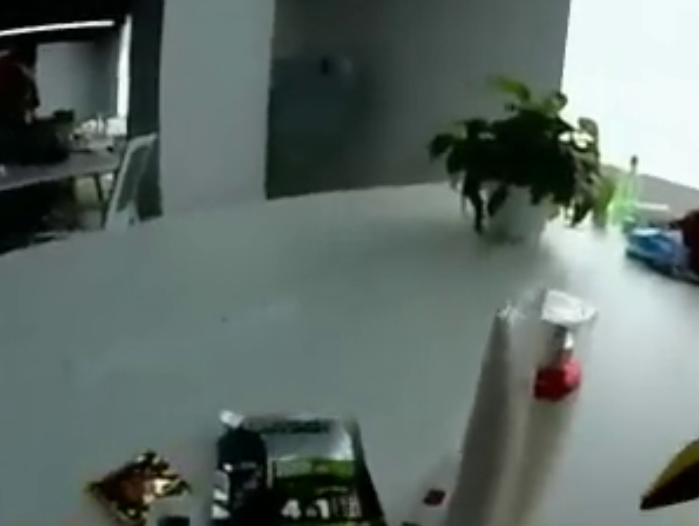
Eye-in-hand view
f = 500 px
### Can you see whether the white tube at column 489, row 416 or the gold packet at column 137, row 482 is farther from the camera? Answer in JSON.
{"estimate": "gold packet"}

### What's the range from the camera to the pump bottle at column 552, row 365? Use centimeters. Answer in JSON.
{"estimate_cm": 25.1}

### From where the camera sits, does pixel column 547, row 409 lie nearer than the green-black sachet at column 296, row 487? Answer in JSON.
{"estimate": true}

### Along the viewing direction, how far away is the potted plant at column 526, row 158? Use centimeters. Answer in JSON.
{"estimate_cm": 93.9}

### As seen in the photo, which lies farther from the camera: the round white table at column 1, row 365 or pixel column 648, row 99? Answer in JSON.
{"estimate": "pixel column 648, row 99"}

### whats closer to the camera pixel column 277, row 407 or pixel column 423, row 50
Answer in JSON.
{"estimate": "pixel column 277, row 407"}

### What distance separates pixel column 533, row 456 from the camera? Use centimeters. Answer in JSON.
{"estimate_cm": 26.0}

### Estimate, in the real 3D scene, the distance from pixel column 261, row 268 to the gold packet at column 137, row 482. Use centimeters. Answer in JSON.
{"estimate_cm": 48.9}

